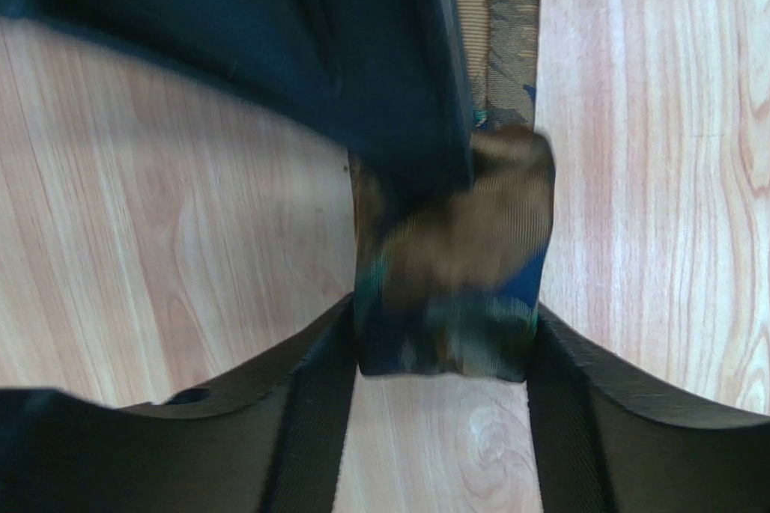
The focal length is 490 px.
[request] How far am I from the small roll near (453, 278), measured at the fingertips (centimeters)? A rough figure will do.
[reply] 4 centimeters
